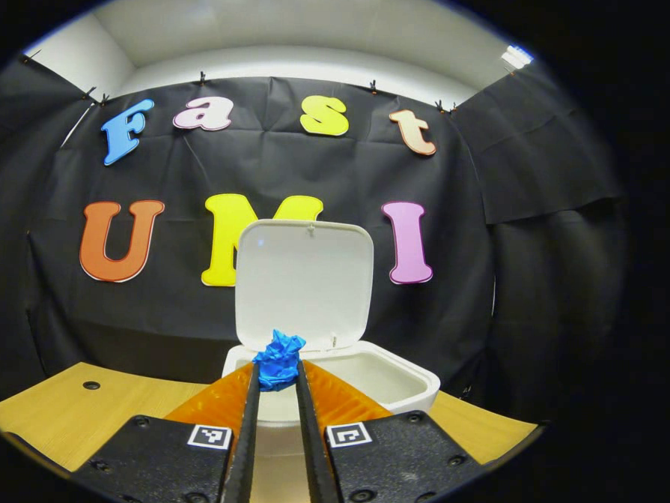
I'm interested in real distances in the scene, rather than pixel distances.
Pixel (400, 229) and pixel (371, 127) sit about 497 mm from each other.
Pixel (108, 270) and pixel (359, 394) sit about 759 mm from each other.
Pixel (215, 90) and pixel (156, 317) sit about 980 mm from each other.
Pixel (359, 394) lies at roughly 101 mm from the camera.
